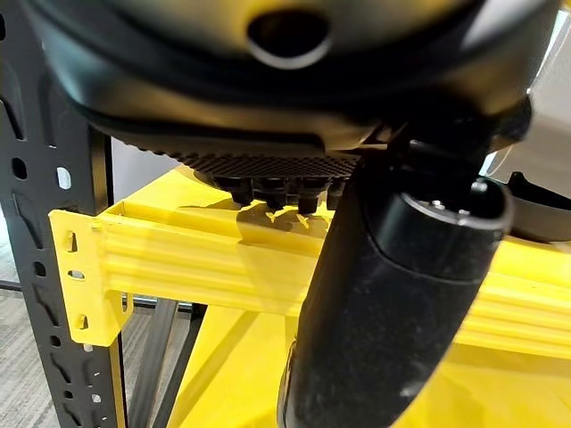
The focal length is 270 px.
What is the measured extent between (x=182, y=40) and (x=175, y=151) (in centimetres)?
2.7

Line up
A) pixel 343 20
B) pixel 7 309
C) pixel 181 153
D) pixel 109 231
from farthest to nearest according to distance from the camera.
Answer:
pixel 7 309 > pixel 109 231 > pixel 181 153 > pixel 343 20

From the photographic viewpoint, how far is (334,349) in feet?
0.224

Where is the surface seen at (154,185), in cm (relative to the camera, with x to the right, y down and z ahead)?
(-9.1, -2.6, 17.1)

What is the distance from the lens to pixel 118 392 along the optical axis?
22.5 centimetres

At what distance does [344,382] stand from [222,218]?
106 millimetres

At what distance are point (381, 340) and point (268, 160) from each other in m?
0.055

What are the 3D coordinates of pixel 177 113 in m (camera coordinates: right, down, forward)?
(-0.023, -0.021, 0.051)

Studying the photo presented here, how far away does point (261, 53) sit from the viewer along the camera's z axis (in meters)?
0.043

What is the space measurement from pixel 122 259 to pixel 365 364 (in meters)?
0.146

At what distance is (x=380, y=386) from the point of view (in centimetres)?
6.9

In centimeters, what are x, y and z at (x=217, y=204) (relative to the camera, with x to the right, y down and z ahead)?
(-4.8, -1.3, 16.1)

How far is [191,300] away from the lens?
164 millimetres

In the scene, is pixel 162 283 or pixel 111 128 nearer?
pixel 111 128

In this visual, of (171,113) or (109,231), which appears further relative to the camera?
(109,231)

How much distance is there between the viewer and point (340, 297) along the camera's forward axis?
0.064m

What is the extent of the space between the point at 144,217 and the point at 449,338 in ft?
0.501

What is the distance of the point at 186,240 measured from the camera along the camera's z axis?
0.148 m

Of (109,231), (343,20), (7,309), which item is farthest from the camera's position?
(7,309)

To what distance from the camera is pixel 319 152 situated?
0.205 ft

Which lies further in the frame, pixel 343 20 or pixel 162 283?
pixel 162 283

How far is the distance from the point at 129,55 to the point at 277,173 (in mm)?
51

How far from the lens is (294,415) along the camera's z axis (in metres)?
0.083
